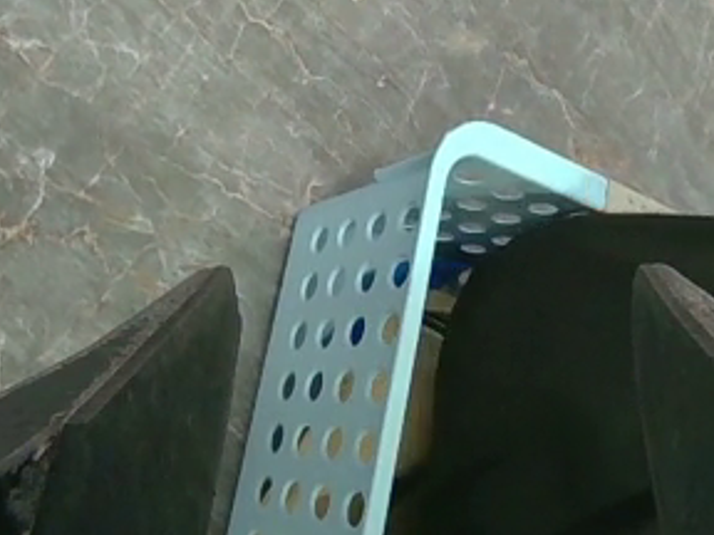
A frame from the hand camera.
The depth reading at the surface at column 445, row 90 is 35.9 cm.
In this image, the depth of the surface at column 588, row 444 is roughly 24.9 cm.
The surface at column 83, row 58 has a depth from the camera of 28.2 cm.
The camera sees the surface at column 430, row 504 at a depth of 26.8 cm.
